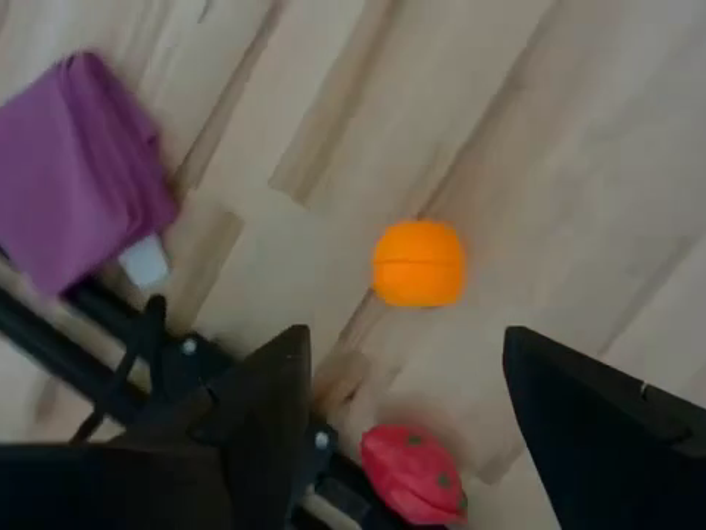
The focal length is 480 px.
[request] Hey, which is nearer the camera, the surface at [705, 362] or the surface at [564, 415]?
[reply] the surface at [564, 415]
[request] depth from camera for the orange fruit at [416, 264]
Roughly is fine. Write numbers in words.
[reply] twenty-five centimetres
